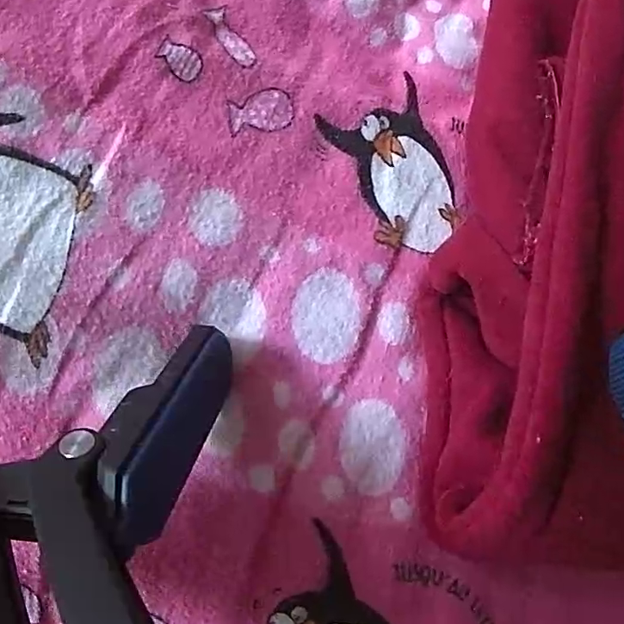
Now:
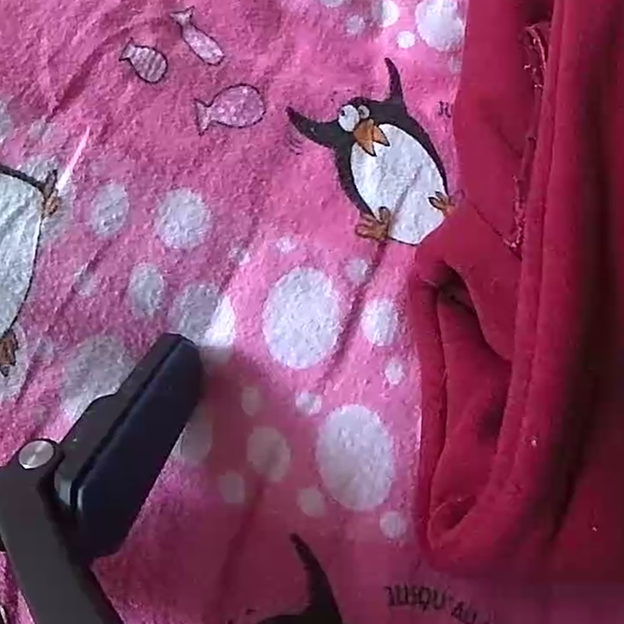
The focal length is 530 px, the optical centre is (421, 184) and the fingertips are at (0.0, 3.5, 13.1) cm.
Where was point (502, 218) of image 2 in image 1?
[509, 237]
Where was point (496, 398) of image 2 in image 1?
[494, 398]
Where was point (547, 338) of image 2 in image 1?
[552, 346]
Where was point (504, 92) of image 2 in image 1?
[515, 119]
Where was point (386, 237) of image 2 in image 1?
[401, 244]
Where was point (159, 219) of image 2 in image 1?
[193, 216]
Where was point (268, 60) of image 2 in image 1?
[297, 66]
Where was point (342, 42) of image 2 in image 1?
[365, 53]
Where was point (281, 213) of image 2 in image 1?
[307, 215]
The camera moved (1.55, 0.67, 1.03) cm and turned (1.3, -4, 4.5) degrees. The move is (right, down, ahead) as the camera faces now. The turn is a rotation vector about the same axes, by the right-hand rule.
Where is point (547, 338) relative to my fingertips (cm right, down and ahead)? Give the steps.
Same point in image 1: (552, 346)
Lens distortion: small
Without the rotation = (552, 346) rotated by (-1.3, 4, -4.5) degrees = (606, 350)
Disparity in x = 606 - 547 = 59 px
Pixels from centre = 606 - 421 = 185 px
Depth = (focal length * move right - pixels from centre * move ahead) / disparity = (530 * 1.55 - 185 * 1.03) / 59 = (821.5 - 190.55) / 59 = 630.95 / 59 = 10.7 cm
Right of the camera ~ 2.7 cm
Down from the camera ~ 3.3 cm
From the fingertips = (right, down, depth) - fingertips = (2.7, 3.3, 10.7) - (0.0, 3.5, 13.1) = (2.7, -0.2, -2.4) cm
Would closing now pinch that exact spot? maybe
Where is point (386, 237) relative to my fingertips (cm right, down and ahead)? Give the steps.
Same point in image 1: (401, 244)
Lens distortion: small
Without the rotation = (401, 244) rotated by (-1.3, 4, -4.5) degrees = (443, 256)
Disparity in x = 443 - 386 = 57 px
Pixels from centre = 443 - 421 = 22 px
Depth = (focal length * move right - pixels from centre * move ahead) / disparity = (530 * 1.55 - 22 * 1.03) / 57 = (821.5 - 22.66) / 57 = 798.84 / 57 = 14.0 cm
Right of the camera = (x - centre x) * depth / focal length = (386 - 421) * 14.0 / 530 = -0.9 cm
Down from the camera = (y - centre y) * depth / focal length = (237 - 184) * 14.0 / 530 = 1.4 cm
From the fingertips = (right, down, depth) - fingertips = (-0.9, 1.4, 14.0) - (0.0, 3.5, 13.1) = (-0.9, -2.1, 0.9) cm
Would closing now pinch that exact spot? maybe
